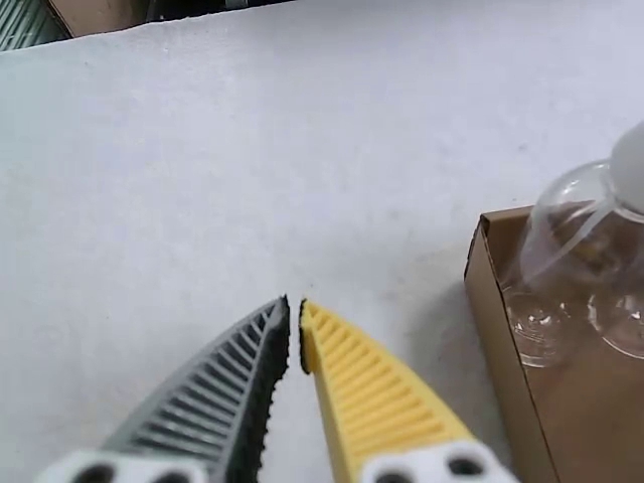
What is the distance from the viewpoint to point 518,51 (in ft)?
1.032

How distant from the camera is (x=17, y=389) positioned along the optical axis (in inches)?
9.22

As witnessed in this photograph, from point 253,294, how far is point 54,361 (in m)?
0.110

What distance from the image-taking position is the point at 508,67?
0.307 m

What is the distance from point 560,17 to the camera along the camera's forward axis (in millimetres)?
328

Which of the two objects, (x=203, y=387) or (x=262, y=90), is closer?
(x=203, y=387)

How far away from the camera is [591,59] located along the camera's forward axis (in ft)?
0.980

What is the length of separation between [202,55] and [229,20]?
0.048 meters

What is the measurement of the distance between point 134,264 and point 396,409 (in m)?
0.218

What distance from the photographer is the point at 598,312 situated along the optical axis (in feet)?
0.677

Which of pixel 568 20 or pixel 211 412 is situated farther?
pixel 568 20

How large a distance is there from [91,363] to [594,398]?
0.238 m

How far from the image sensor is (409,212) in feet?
0.843

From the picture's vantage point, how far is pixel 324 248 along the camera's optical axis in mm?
253

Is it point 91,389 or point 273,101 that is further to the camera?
point 273,101

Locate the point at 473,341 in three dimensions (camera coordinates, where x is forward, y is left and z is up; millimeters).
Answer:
(209, -70, -45)

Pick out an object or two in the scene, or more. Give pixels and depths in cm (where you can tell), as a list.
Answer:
- bottle (564,236)
- box (500,333): 17.1 cm

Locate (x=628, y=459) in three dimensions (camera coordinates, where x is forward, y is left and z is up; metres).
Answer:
(0.177, -0.121, -0.085)
